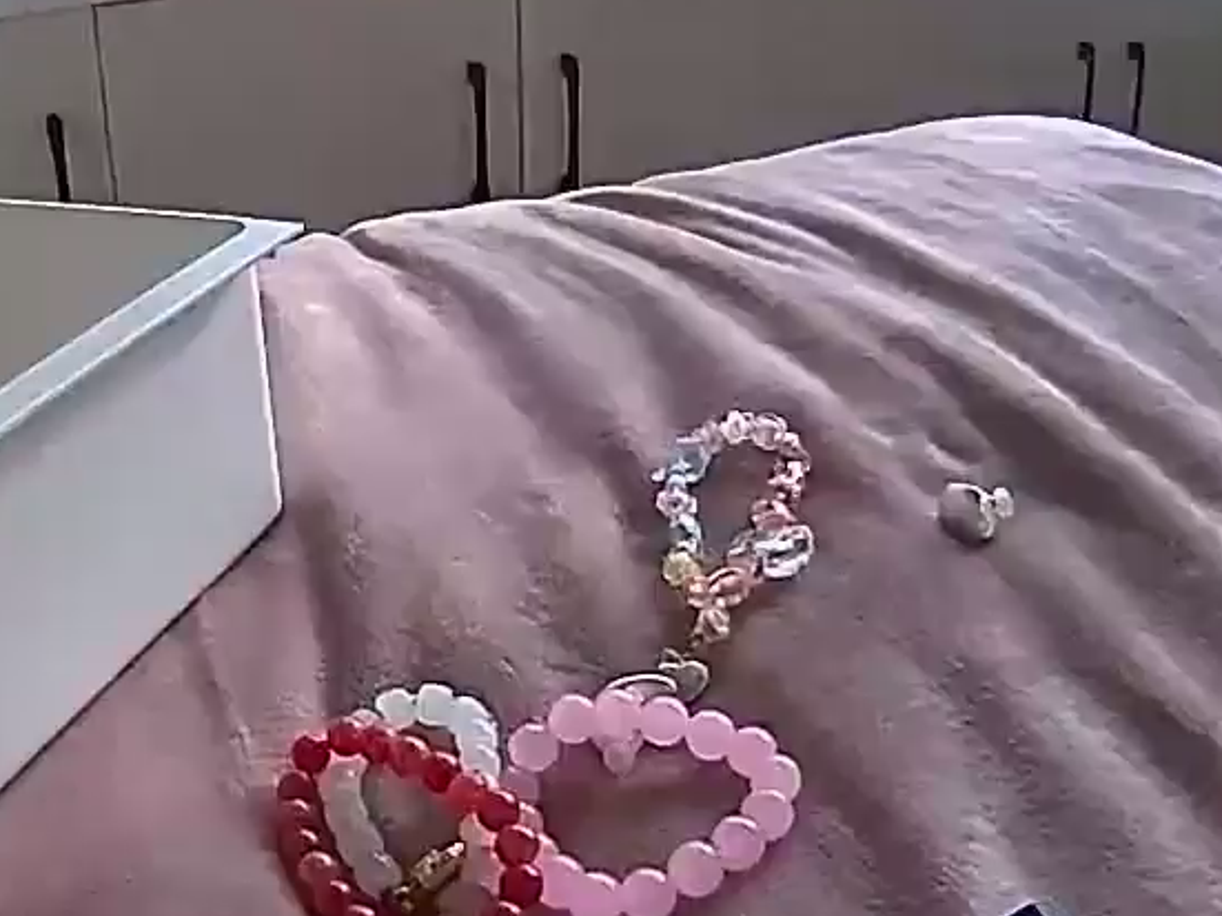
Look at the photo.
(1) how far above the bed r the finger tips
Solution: 11.8 cm
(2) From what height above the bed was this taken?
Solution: 21.6 cm
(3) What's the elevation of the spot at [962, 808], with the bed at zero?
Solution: 0.0 cm
